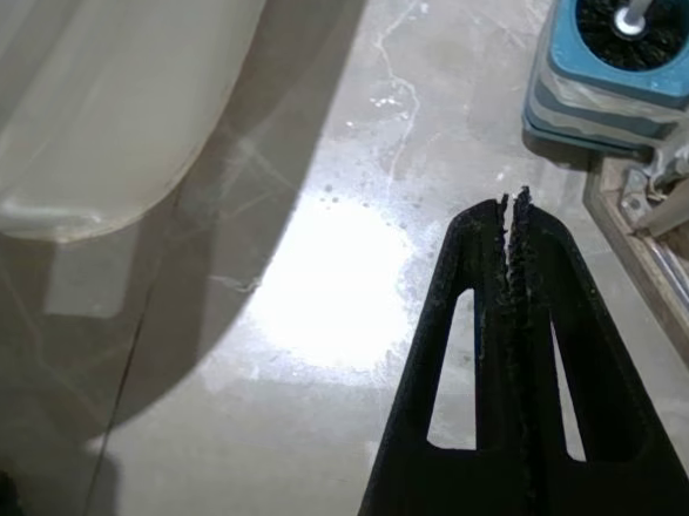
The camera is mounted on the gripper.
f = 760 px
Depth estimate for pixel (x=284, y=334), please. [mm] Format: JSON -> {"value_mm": 639}
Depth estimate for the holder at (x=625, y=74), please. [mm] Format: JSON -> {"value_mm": 474}
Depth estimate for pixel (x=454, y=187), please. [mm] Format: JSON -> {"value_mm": 650}
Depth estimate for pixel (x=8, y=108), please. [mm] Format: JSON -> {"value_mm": 358}
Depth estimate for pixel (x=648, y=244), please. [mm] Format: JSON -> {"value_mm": 576}
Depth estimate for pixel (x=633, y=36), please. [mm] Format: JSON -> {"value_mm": 487}
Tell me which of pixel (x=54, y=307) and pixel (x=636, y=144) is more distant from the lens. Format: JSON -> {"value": "pixel (x=54, y=307)"}
